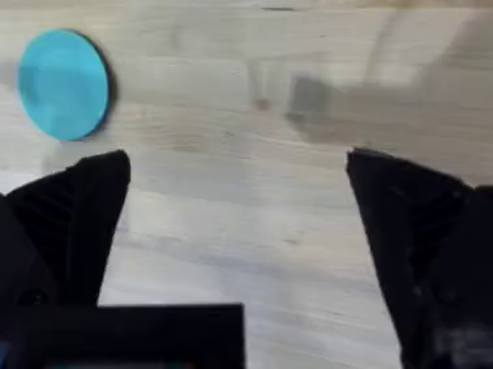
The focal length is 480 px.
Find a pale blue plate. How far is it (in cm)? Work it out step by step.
Location: (63, 73)
Endpoints: (63, 30), (63, 140)
Apparent size = 140 - 30 = 110 px
Physical size ~ 11.4 cm
Depth = focal length * physical size / apparent size = 480 * 11.4 / 110 = 49.7 cm
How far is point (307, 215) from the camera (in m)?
0.433
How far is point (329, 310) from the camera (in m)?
0.441
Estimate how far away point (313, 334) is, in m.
0.451
